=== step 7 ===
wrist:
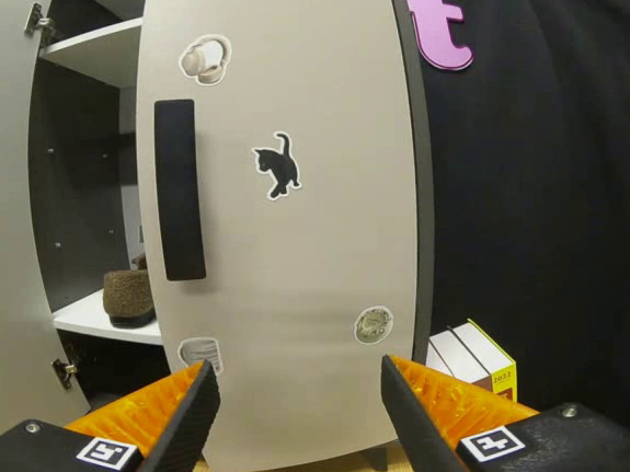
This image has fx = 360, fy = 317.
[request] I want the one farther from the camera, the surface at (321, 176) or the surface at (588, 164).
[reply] the surface at (588, 164)
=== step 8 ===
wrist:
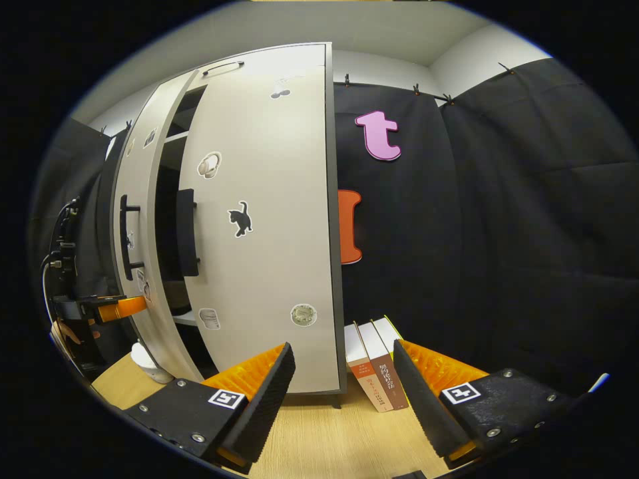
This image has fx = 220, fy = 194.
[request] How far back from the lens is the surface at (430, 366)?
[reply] 94 mm
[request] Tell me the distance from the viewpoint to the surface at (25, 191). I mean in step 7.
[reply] 366 mm
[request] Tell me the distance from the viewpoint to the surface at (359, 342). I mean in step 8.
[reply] 426 mm
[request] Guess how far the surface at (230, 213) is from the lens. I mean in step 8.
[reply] 333 mm
